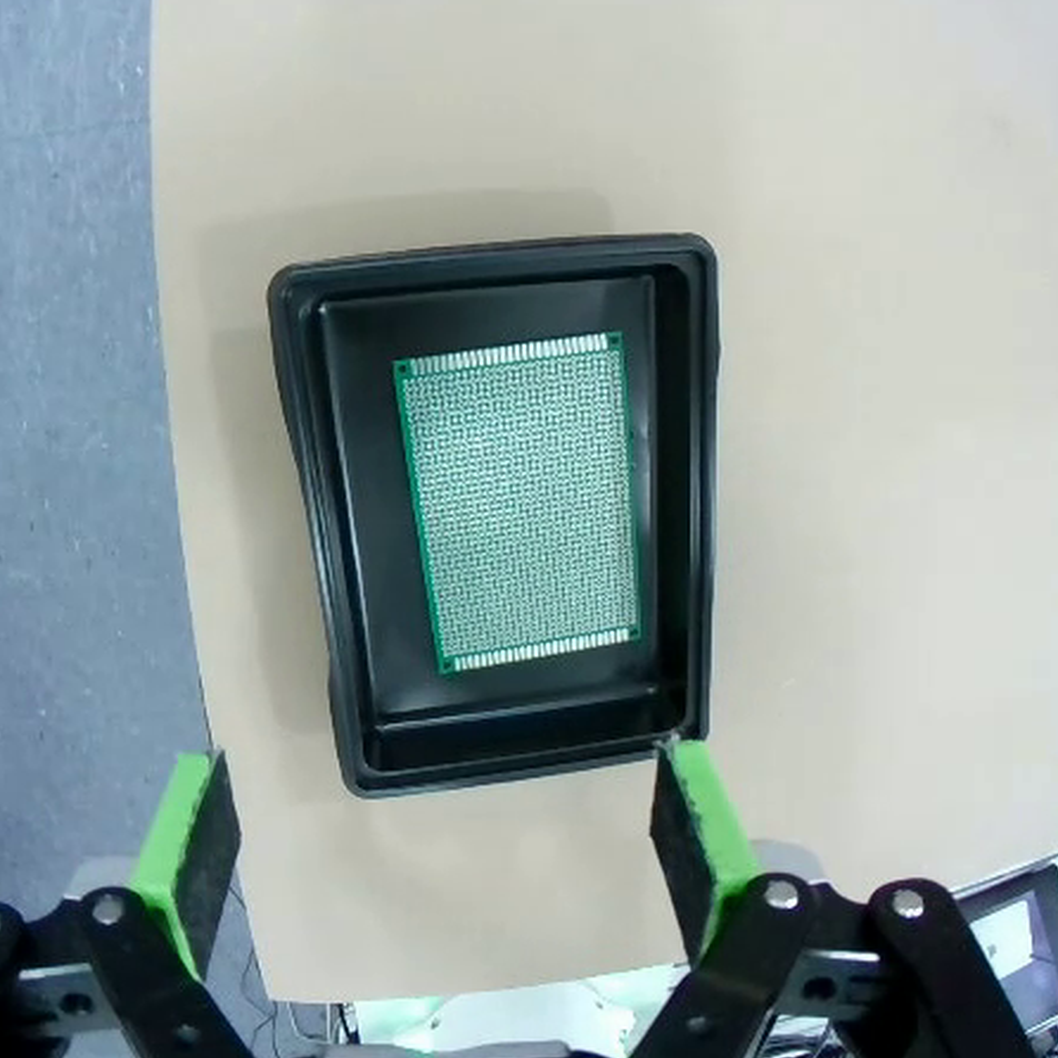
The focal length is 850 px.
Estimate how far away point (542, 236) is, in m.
0.275
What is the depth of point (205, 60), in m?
0.246
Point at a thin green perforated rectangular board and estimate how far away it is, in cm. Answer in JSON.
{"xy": [515, 428], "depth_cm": 29.1}
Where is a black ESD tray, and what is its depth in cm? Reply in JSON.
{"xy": [413, 729], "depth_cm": 31.9}
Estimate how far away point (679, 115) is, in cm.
26.6
